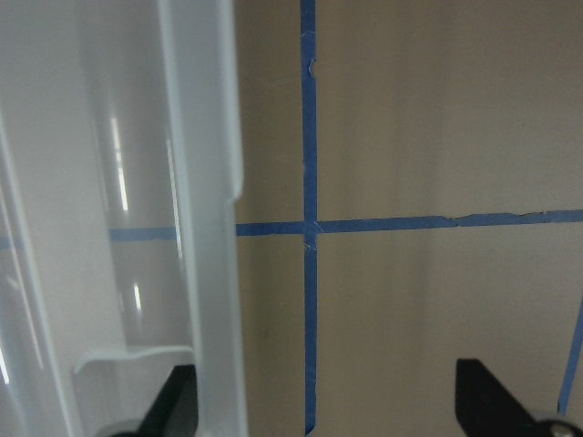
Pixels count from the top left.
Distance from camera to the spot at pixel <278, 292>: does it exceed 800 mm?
No
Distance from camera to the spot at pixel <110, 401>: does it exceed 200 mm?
Yes
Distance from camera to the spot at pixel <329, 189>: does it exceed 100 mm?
Yes
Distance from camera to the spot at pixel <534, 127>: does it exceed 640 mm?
No
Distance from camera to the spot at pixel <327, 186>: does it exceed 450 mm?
No
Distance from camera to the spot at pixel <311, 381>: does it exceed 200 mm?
Yes
